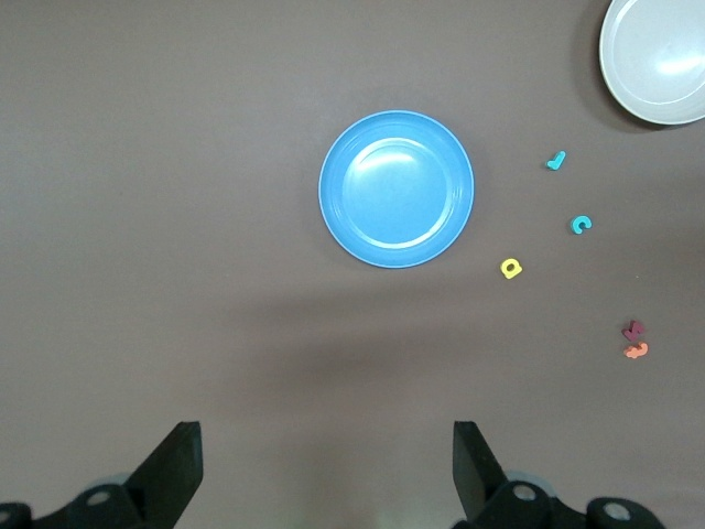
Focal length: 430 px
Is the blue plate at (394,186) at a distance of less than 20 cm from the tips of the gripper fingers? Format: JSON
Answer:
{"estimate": false}
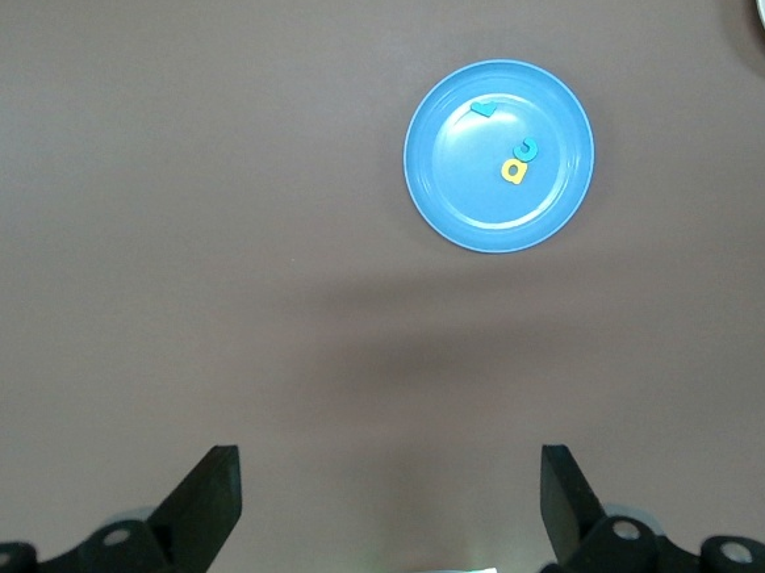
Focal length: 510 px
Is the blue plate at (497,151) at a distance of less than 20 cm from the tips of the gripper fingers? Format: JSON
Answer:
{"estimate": false}
